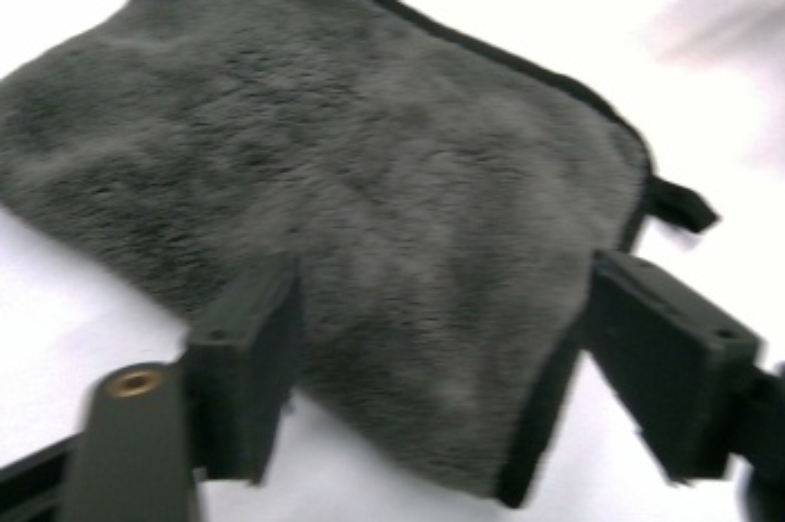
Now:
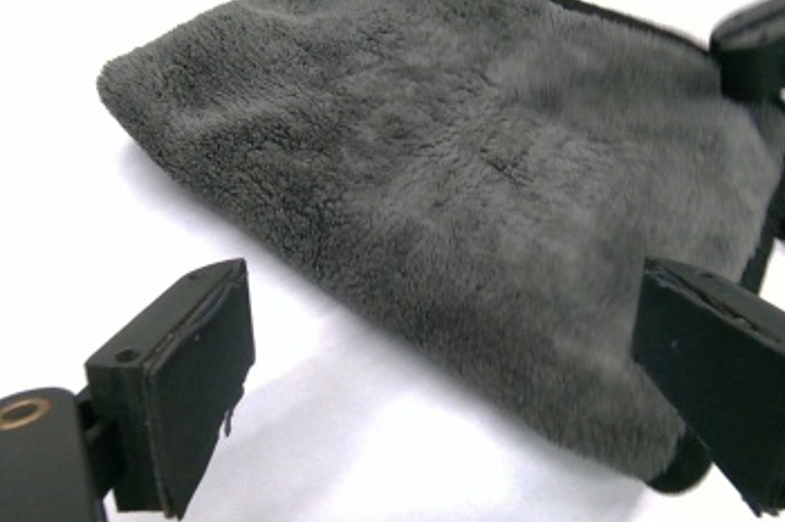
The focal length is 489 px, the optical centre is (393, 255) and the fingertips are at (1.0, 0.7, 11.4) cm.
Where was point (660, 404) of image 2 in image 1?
[498, 428]
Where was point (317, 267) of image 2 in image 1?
[169, 307]
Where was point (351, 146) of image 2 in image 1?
[203, 178]
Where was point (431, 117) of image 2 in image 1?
[292, 140]
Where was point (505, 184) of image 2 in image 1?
[364, 204]
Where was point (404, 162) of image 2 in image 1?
[260, 189]
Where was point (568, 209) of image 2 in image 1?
[427, 226]
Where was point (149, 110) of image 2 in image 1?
out of view
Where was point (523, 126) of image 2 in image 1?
[388, 141]
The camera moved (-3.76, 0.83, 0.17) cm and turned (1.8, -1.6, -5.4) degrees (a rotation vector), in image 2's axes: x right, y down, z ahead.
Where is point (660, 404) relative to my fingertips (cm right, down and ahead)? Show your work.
In image 1: (498, 428)
Lens distortion: small
Corrected for the turn = (498, 428) rotated by (-1.8, 1.6, 5.4) degrees = (496, 457)
Disparity in x = 496 − 660 = -164 px
Pixels from centre = 496 − 393 = 103 px
Depth = (focal length × move right − pixels from centre × move ahead) / disparity = (489 × (-3.76) − 103 × 0.17) / (-164) = (-1838.64 − 17.51) / (-164) = -1856.15 / (-164) = 11.3 cm
Right of the camera = (x − centre x) × depth / focal length = (660 − 393) × 11.3 / 489 = 6.2 cm
Down from the camera = (y − centre y) × depth / focal length = (404 − 255) × 11.3 / 489 = 3.4 cm
Offset = (right, down, depth) − fingertips = (6.2, 3.4, 11.3) − (1.0, 0.7, 11.4) = (5.2, 2.7, -0.1) cm
Between the fingers? no
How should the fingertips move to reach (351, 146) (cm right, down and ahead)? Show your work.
In image 1: (203, 178)
Lens distortion: small
Corrected for the turn = (203, 178) rotated by (-1.8, 1.6, 5.4) degrees = (227, 178)
Disparity in x = 227 − 351 = -124 px
Pixels from centre = 227 − 393 = -166 px
Depth = (focal length × move right − pixels from centre × move ahead) / disparity = (489 × (-3.76) − (-166) × 0.17) / (-124) = (-1838.64 − (-28.22)) / (-124) = -1810.42 / (-124) = 14.6 cm
Right of the camera = (x − centre x) × depth / focal length = (351 − 393) × 14.6 / 489 = -1.3 cm
Down from the camera = (y − centre y) × depth / focal length = (146 − 255) × 14.6 / 489 = -3.3 cm
Offset = (right, down, depth) − fingertips = (-1.3, -3.3, 14.6) − (1.0, 0.7, 11.4) = (-2.3, -4.0, 3.2) cm
Between the fingers? no
